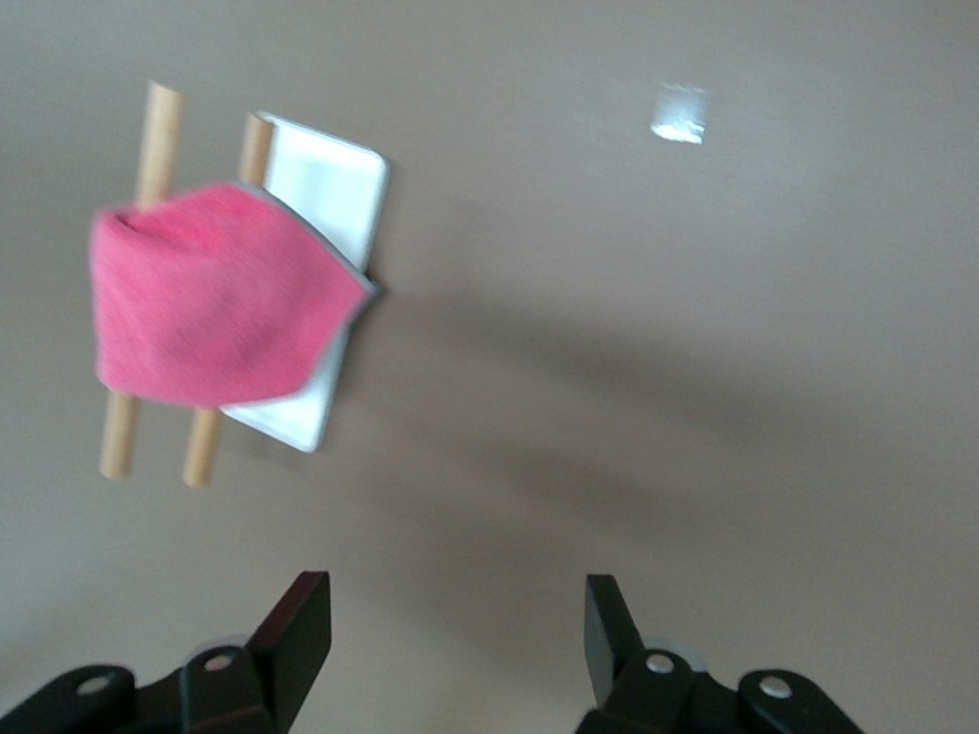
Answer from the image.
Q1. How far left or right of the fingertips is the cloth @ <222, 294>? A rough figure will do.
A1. 14 centimeters left.

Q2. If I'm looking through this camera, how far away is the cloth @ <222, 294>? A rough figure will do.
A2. 33 centimeters.

